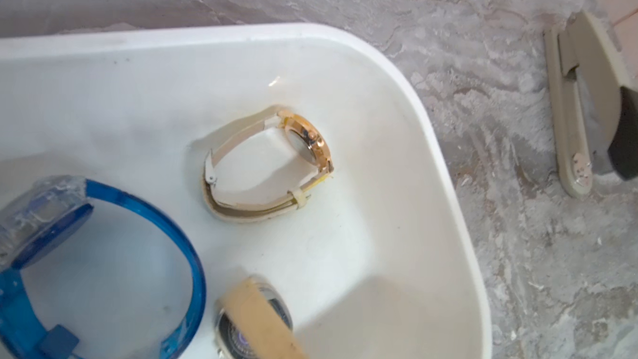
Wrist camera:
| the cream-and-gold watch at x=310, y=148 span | 6.1 cm. |
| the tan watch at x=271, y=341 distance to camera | 12.9 cm. |
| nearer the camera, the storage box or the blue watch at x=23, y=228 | The blue watch. |
